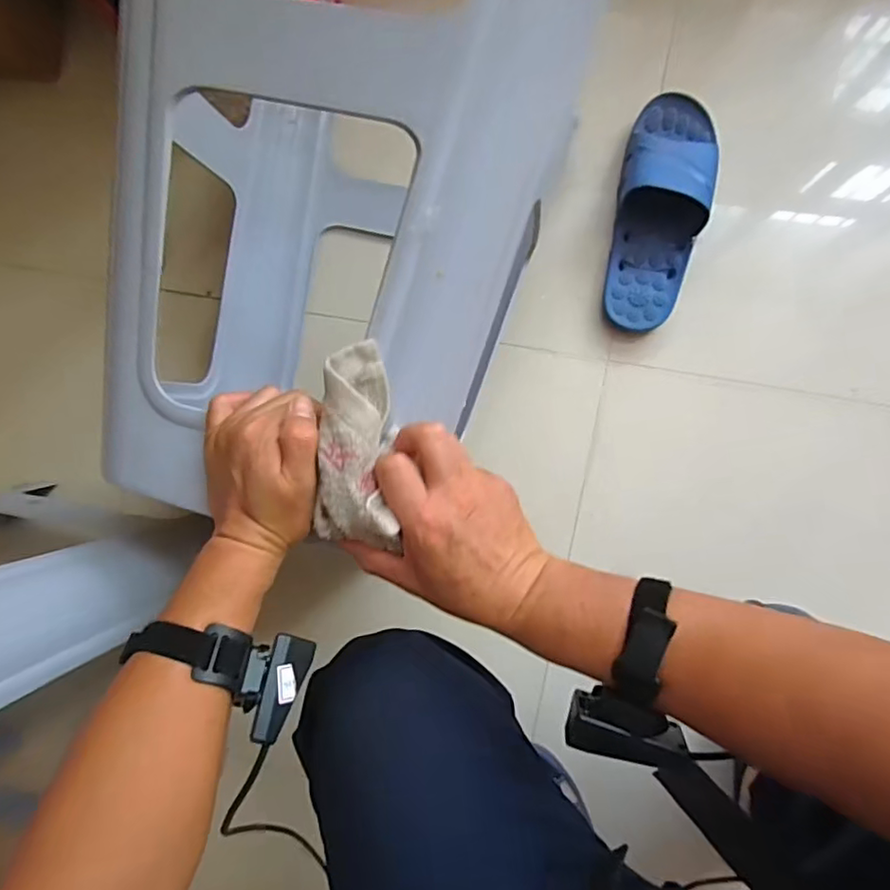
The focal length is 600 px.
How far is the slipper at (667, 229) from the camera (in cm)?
67.4
